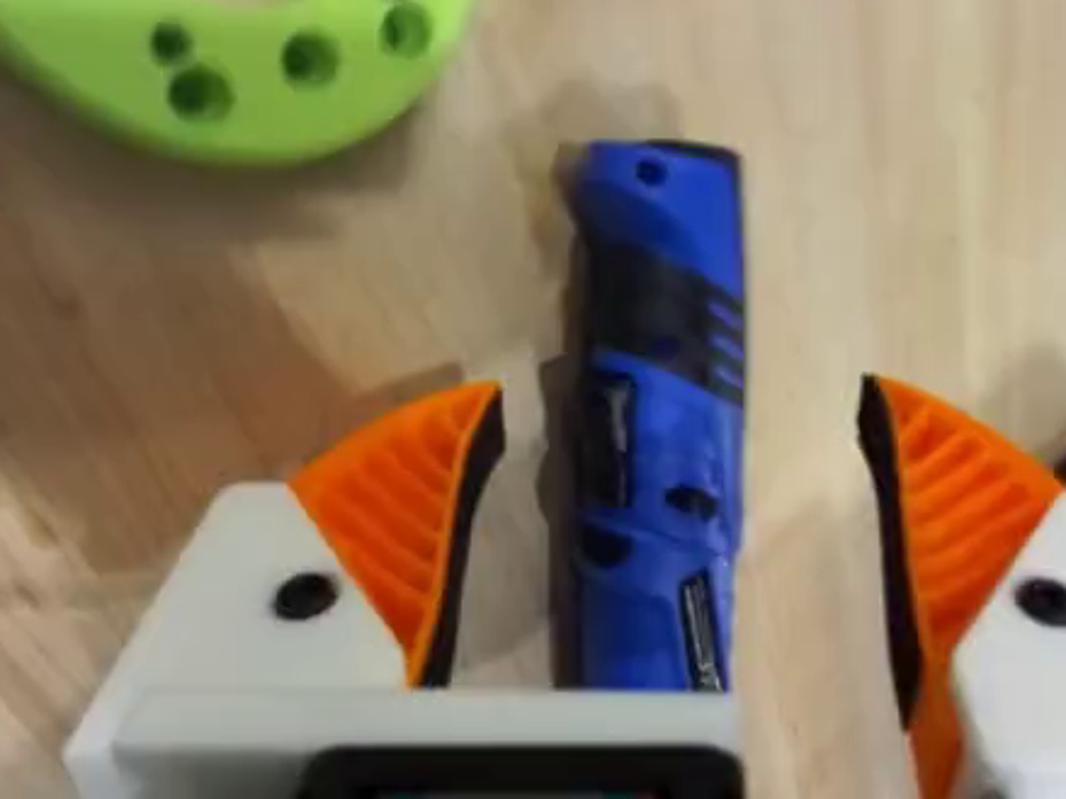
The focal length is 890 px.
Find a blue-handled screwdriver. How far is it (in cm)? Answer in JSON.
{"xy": [647, 435], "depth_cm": 21.7}
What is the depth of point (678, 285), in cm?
21.0
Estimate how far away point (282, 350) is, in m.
0.19
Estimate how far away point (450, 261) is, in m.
0.21
